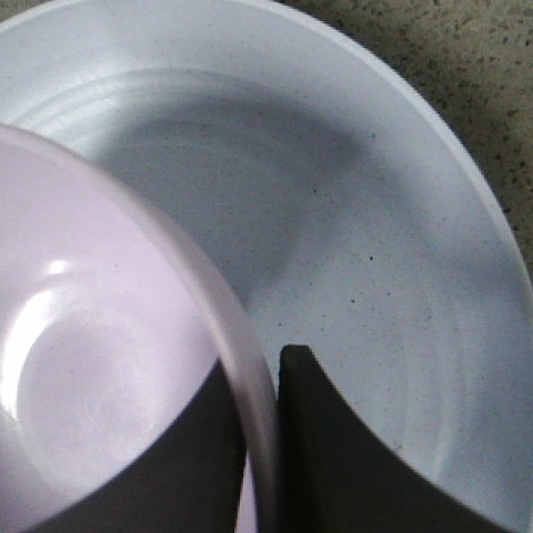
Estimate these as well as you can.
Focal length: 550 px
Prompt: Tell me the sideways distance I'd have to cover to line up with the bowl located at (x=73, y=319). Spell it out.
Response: Left five centimetres.

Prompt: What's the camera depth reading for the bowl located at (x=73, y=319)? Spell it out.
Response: Fifteen centimetres.

